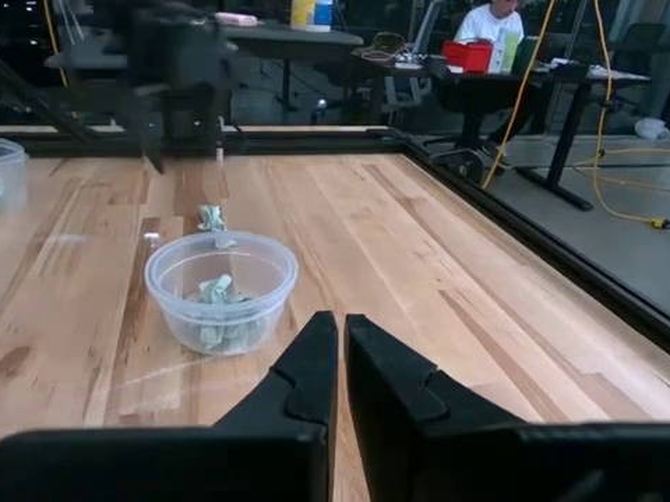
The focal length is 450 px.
depth from camera for pixel <157, 423>
Answer in cm. A rough figure will do. Return JSON.
Answer: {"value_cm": 26}
i need the depth for pixel <401, 420>
Answer in cm. A rough figure will do. Return JSON.
Answer: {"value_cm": 7}
What's the range from the camera to pixel <94, 194>, in cm? A rough figure will do. Return JSON.
Answer: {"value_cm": 52}
Please determine how far apart pixel <94, 194> and pixel <401, 420> are. Answer in cm. A rough figure will do. Return JSON.
Answer: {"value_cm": 56}
Which has the larger distance to the camera, pixel <356, 82> or pixel <166, 285>? Return JSON.
Answer: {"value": "pixel <356, 82>"}
Estimate the true distance between pixel <641, 63> and pixel <157, 423>. Answer in cm. A rough figure will do. Return JSON.
Answer: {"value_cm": 523}
Which one is more in the foreground, pixel <232, 255> or pixel <641, 63>? Return JSON.
Answer: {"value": "pixel <232, 255>"}
